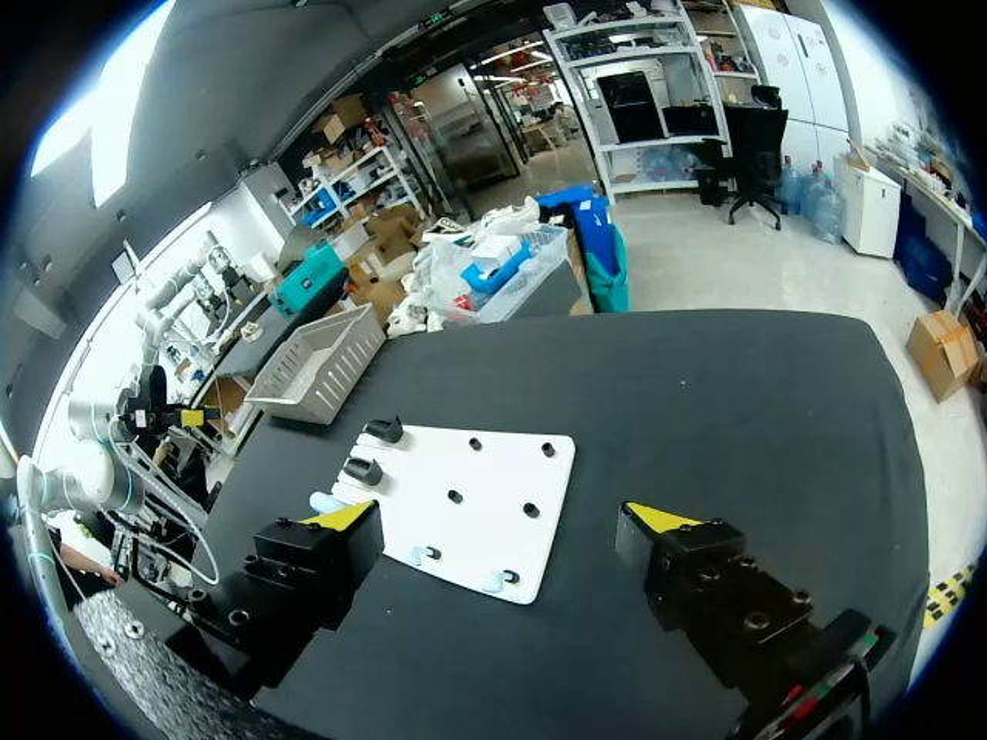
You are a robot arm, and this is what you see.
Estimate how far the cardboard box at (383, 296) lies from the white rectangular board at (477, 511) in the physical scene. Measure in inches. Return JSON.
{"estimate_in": 77.7}
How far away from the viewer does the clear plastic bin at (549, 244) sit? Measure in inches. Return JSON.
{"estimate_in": 28.2}
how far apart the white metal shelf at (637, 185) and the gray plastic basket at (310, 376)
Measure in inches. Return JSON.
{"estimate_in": 116.3}
